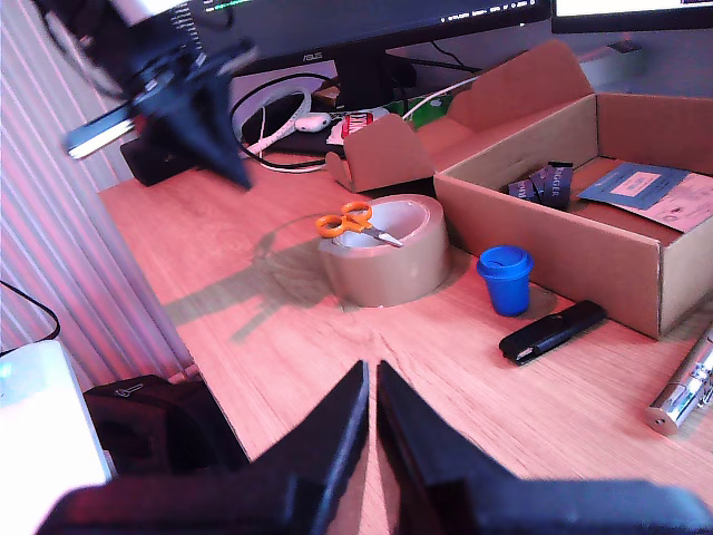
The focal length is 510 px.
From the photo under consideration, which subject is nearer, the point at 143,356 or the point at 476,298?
the point at 476,298

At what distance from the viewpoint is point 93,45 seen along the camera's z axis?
1.155 feet

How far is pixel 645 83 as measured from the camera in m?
0.646

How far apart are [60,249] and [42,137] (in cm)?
24.0

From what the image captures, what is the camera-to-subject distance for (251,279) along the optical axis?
510mm

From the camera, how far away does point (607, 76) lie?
0.633 m

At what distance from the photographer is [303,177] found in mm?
722

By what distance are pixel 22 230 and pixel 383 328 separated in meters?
1.008

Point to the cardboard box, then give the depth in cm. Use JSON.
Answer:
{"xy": [579, 200], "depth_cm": 46.2}

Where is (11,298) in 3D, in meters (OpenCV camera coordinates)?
(-0.768, 0.067, 1.113)

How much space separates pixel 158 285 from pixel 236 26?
19.46 inches

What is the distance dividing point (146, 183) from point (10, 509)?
65.4cm

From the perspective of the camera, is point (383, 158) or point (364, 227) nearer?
point (364, 227)

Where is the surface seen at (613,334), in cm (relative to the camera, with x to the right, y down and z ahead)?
(15.6, 4.2, 31.9)

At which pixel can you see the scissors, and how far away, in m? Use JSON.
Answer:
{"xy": [355, 221], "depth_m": 0.428}

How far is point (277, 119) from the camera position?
0.898 m

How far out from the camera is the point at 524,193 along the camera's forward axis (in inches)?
17.70

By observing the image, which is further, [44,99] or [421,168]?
[44,99]

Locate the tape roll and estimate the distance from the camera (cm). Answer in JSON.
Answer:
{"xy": [384, 268], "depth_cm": 38.5}

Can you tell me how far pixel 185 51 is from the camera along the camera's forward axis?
36.6 centimetres
